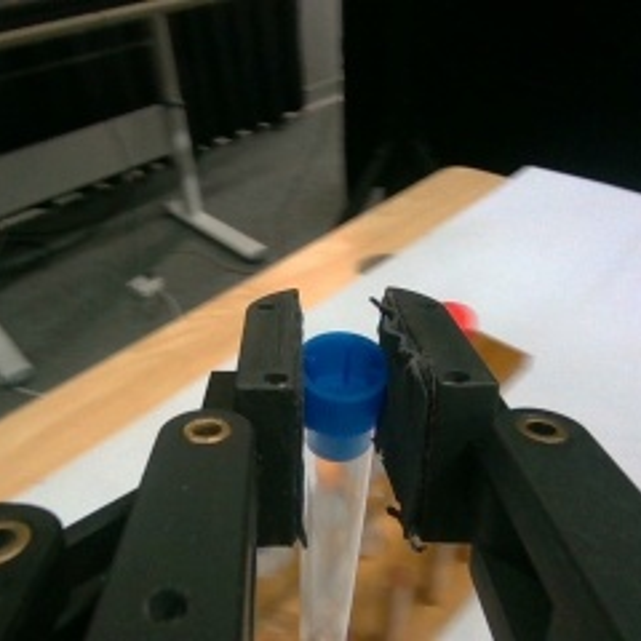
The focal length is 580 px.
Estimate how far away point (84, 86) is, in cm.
188.2
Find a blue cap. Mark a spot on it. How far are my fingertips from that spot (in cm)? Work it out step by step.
Where the fingertips would meet: pixel (335, 360), depth ≈ 11.4 cm
Blue cap: pixel (345, 369), depth ≈ 9.1 cm
Ahead = object depth − fingertip depth = 9.1 − 11.4 = -2.3 cm
Right of the fingertips ≈ 0.0 cm
Down from the fingertips ≈ 0.0 cm
Distance = √(ahead² + right² + down²) = √((-2.3)² + 0.0² + 0.0²) = 2.3 cm
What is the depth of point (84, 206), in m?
2.131
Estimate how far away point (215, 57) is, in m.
2.275
